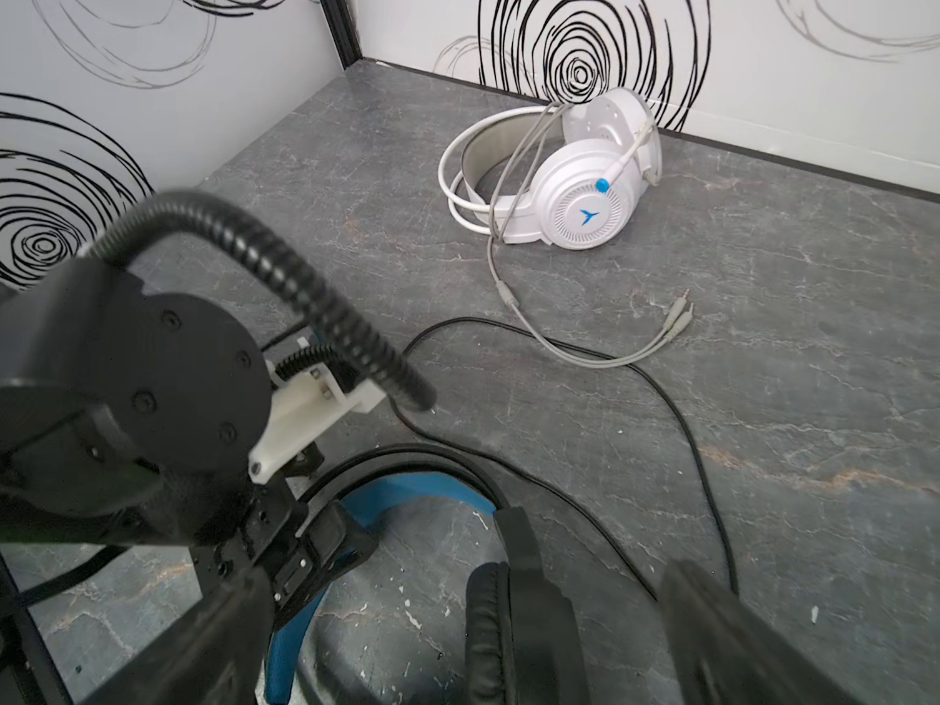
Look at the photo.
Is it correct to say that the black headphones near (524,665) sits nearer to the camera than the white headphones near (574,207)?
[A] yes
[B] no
A
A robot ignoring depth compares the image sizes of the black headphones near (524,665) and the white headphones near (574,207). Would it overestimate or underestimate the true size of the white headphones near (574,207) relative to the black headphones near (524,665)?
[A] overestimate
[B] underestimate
B
